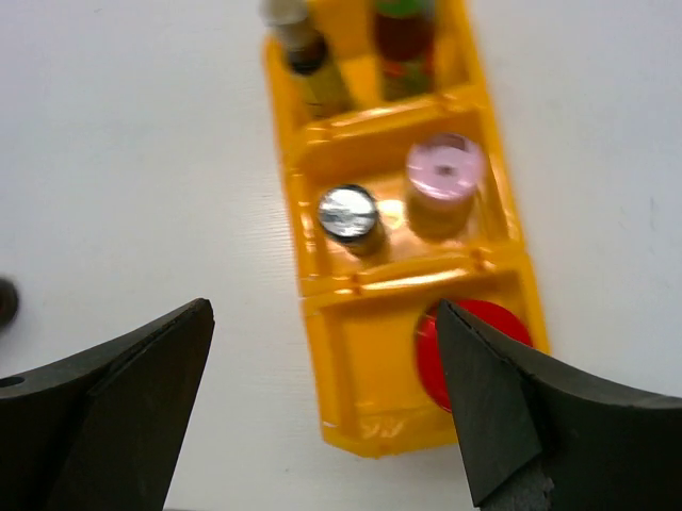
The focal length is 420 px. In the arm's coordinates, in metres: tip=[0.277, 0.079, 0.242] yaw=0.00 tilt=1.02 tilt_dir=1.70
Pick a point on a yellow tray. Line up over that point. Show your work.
Yellow tray: pixel (389, 421)
Where the gripper would land: (384, 311)
Gap right in the picture ≈ 0.007 m
Gap up in the picture ≈ -0.089 m
Picture right, in the arm's axes = (cos(yaw), sin(yaw)) = (cos(0.00), sin(0.00)) = (1.000, 0.000)
Picture up, in the arm's axes = (-sin(yaw), cos(yaw)) = (0.000, 1.000)
Move = gap right × picture right + gap up × picture up = 0.007 × (1.000, 0.000) + (-0.089) × (0.000, 1.000) = (0.007, -0.089) m
Target = tip + move = (0.277, 0.079) + (0.007, -0.089) = (0.284, -0.010) m
Length of the move = √(0.007² + (-0.089)²) = 0.089 m
Lined up before moving (within 0.02 m)? 0.089 ≥ 0.02, so no
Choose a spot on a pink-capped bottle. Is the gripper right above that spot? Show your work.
Pink-capped bottle: pixel (445, 165)
Where the gripper would land: (384, 311)
Gap right in the picture ≈ 0.050 m
Gap up in the picture ≈ 0.093 m
Picture right, in the arm's axes = (cos(yaw), sin(yaw)) = (cos(0.00), sin(0.00)) = (1.000, 0.000)
Picture up, in the arm's axes = (-sin(yaw), cos(yaw)) = (0.000, 1.000)
Move = gap right × picture right + gap up × picture up = 0.050 × (1.000, 0.000) + 0.093 × (0.000, 1.000) = (0.050, 0.093) m
Target = tip + move = (0.277, 0.079) + (0.050, 0.093) = (0.327, 0.172) m
Length of the move = √(0.050² + 0.093²) = 0.106 m
Lined up (within 0.02 m)? 0.106 ≥ 0.02, so no
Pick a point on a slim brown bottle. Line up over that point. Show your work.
Slim brown bottle: pixel (403, 27)
Where the gripper would land: (384, 311)
Gap right in the picture ≈ 0.025 m
Gap up in the picture ≈ 0.186 m
Picture right, in the arm's axes = (cos(yaw), sin(yaw)) = (cos(0.00), sin(0.00)) = (1.000, 0.000)
Picture up, in the arm's axes = (-sin(yaw), cos(yaw)) = (0.000, 1.000)
Move = gap right × picture right + gap up × picture up = 0.025 × (1.000, 0.000) + 0.186 × (0.000, 1.000) = (0.025, 0.186) m
Target = tip + move = (0.277, 0.079) + (0.025, 0.186) = (0.302, 0.265) m
Length of the move = √(0.025² + 0.186²) = 0.188 m
Lined up before moving (within 0.02 m)? 0.188 ≥ 0.02, so no
